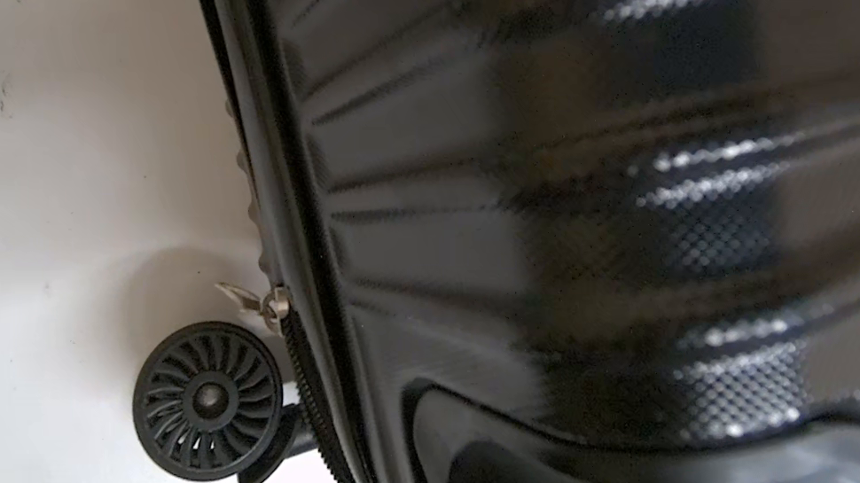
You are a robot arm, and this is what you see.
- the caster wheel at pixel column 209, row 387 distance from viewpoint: 22.6 centimeters
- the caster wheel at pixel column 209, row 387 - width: 5.4 centimeters
